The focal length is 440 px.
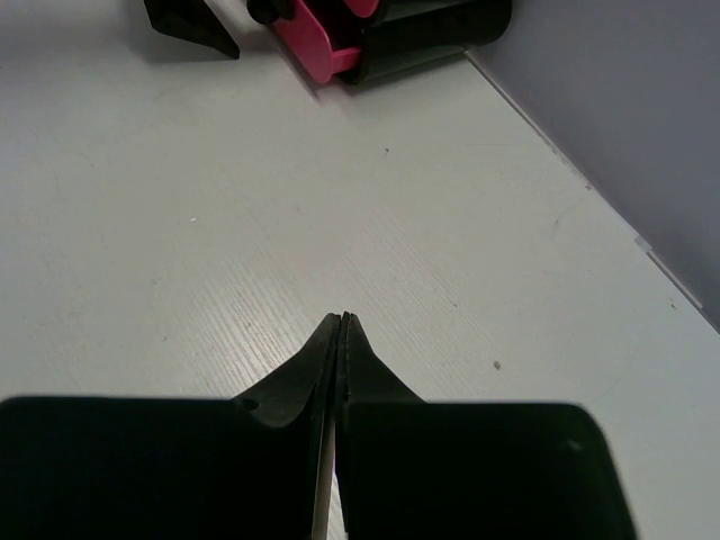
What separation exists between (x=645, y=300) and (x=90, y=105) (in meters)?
0.506

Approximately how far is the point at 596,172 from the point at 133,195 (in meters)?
0.443

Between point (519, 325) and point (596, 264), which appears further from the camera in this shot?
point (596, 264)

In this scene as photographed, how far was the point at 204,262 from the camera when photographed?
1.020 feet

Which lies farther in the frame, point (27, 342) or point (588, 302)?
point (588, 302)

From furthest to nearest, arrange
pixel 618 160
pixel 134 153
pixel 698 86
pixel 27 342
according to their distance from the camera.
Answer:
pixel 618 160 > pixel 698 86 > pixel 134 153 > pixel 27 342

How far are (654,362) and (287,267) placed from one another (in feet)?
1.065

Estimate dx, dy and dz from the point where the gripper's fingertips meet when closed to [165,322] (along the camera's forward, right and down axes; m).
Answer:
(0.138, -0.121, 0.013)

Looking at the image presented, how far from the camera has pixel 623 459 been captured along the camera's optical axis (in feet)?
1.075

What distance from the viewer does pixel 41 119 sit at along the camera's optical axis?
1.065 ft

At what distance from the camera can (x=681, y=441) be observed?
1.157ft

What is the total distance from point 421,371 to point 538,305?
12.7 cm

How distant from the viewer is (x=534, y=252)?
0.395m

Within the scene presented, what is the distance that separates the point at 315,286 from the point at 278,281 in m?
0.027

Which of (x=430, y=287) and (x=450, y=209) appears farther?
(x=450, y=209)

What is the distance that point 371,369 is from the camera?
0.317ft

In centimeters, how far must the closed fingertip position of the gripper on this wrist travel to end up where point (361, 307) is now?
17.9

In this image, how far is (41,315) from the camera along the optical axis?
27.0cm

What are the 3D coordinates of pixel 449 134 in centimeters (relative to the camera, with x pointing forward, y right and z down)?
(42.9, 8.7, -13.9)

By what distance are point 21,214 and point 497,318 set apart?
0.352m

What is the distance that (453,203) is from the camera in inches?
15.50

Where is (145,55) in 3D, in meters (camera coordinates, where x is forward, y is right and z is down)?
(0.374, -0.184, -0.190)

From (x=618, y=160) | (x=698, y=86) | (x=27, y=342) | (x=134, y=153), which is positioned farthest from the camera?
(x=618, y=160)

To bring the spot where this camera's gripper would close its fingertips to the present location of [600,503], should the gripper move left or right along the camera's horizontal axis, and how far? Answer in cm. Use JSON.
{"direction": "right", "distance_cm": 2.3}

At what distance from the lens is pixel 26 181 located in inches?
11.90

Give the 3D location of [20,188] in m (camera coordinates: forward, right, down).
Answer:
(0.299, -0.233, -0.061)

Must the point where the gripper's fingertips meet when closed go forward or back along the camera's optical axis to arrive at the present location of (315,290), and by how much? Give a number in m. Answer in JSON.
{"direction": "forward", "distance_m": 0.175}
